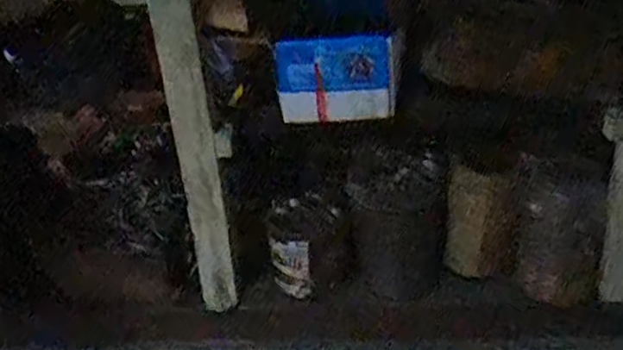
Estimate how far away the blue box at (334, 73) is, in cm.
109.7
